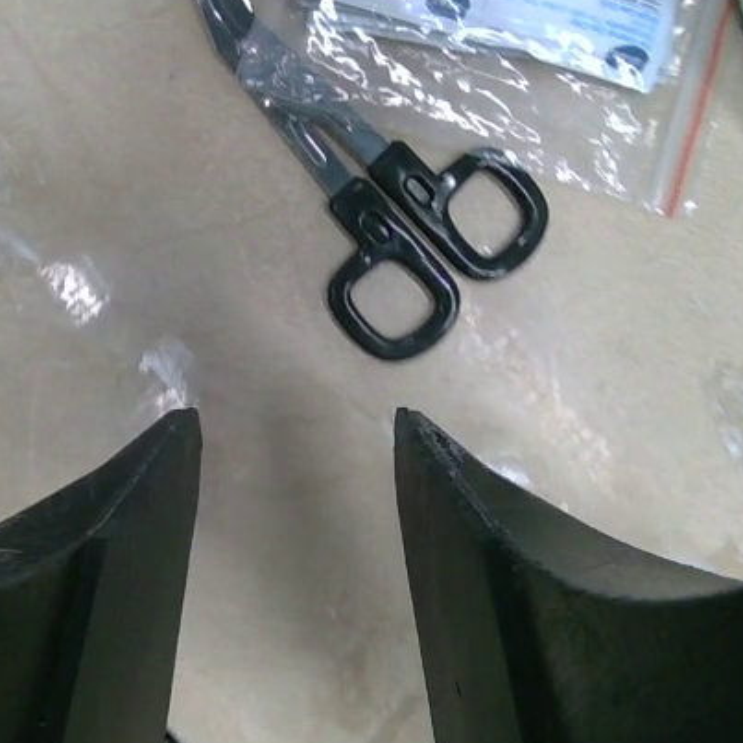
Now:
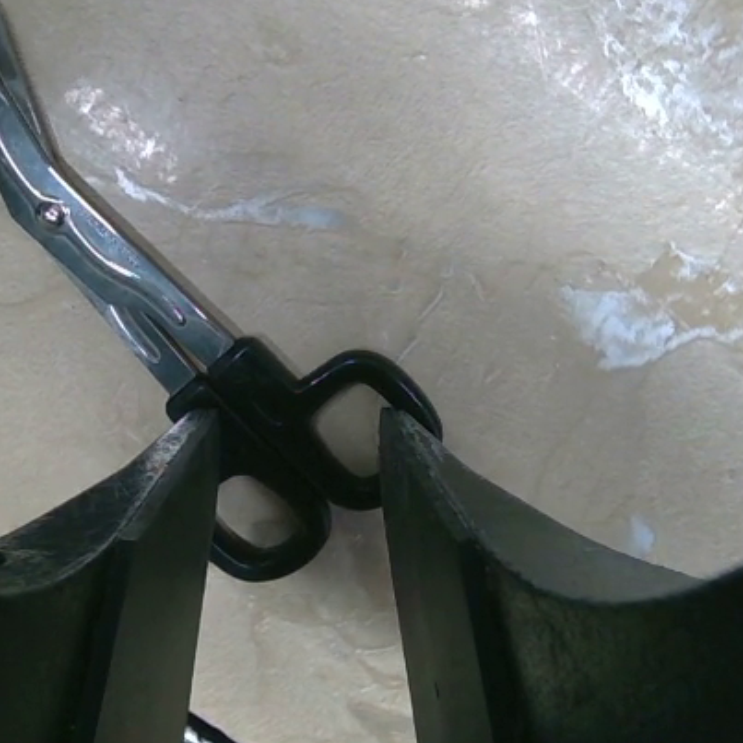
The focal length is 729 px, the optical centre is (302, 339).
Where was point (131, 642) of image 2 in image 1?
on the gripper
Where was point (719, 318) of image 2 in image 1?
out of view
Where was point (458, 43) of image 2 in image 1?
[628, 386]
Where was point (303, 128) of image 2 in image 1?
[519, 415]
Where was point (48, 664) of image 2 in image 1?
on the gripper
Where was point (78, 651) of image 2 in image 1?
on the gripper
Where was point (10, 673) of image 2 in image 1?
on the gripper
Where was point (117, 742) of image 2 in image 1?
on the gripper
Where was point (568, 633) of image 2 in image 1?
on the gripper
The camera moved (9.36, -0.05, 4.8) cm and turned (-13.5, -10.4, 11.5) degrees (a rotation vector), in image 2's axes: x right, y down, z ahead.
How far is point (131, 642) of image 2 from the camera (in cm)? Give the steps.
In image 1: it moves with the camera, so can't triangulate
Estimated depth: about 7.9 cm
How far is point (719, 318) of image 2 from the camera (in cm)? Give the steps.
In image 1: out of view, so can't triangulate
Estimated depth: about 13.8 cm
